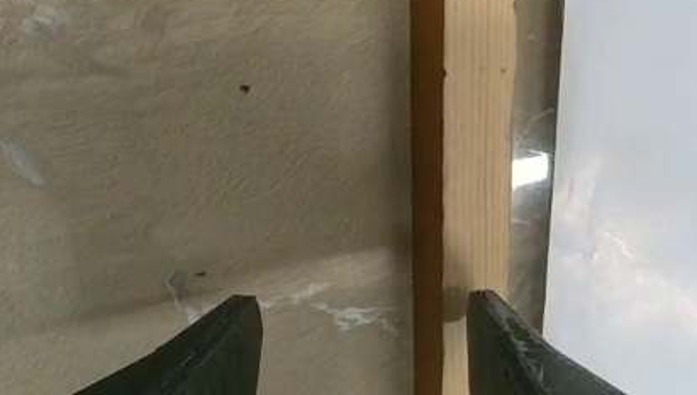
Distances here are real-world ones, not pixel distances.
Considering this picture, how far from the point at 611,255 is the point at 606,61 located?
0.165 ft

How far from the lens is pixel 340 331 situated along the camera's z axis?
17.2 centimetres

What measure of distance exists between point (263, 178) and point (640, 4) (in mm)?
92

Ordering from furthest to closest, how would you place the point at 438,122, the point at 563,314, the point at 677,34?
the point at 563,314 → the point at 677,34 → the point at 438,122

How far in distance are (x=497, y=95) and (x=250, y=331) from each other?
6.3 centimetres

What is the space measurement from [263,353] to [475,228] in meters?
0.058

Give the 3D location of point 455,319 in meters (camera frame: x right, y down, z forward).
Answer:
(0.023, 0.026, 0.155)

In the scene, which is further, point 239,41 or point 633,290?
point 633,290

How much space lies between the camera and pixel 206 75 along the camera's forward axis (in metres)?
0.144

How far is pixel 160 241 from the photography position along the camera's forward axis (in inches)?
6.07

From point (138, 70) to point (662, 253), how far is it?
135 millimetres

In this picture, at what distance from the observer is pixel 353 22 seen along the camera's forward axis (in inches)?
5.76

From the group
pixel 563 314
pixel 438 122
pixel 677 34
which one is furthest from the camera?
pixel 563 314

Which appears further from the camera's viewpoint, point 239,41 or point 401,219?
point 401,219

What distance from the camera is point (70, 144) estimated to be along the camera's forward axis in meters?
0.143

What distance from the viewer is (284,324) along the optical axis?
0.168m

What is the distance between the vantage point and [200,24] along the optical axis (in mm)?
140

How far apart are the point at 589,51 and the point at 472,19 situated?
43 mm

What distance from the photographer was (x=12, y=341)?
15.5 cm

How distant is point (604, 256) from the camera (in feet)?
0.594

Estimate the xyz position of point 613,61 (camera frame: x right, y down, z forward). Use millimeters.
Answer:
(61, -31, 162)

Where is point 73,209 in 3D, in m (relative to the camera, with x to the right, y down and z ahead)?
(-0.054, 0.002, 0.148)

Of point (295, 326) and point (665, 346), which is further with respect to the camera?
point (665, 346)
